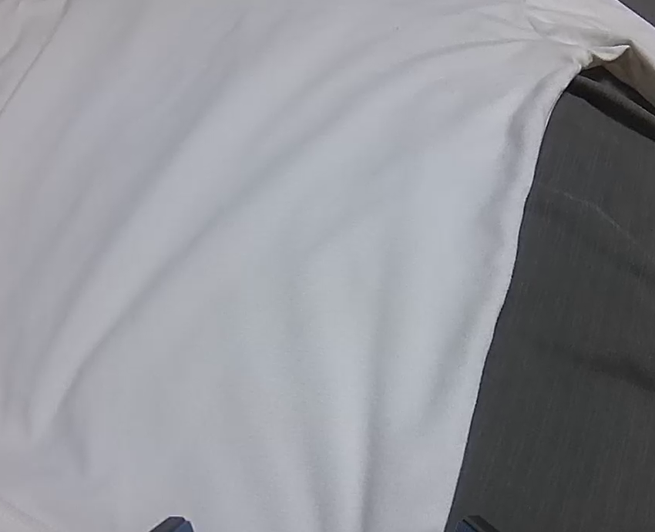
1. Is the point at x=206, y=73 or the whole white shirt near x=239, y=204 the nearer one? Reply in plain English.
For the point at x=206, y=73 versus the whole white shirt near x=239, y=204, closer to the camera is the whole white shirt near x=239, y=204.
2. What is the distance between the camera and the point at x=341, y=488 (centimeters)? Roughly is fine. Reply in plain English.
The camera is separated from the point at x=341, y=488 by 19 cm.
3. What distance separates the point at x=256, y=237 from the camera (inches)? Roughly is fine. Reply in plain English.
The point at x=256, y=237 is at a depth of 10 in.
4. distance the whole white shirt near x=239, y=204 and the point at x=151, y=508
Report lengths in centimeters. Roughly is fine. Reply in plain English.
Measured point to point, the whole white shirt near x=239, y=204 and the point at x=151, y=508 are 14 cm apart.
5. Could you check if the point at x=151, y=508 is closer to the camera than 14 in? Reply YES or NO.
YES
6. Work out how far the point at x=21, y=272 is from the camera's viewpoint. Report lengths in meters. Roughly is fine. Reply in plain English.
Looking through the camera, the point at x=21, y=272 is about 0.25 m away.
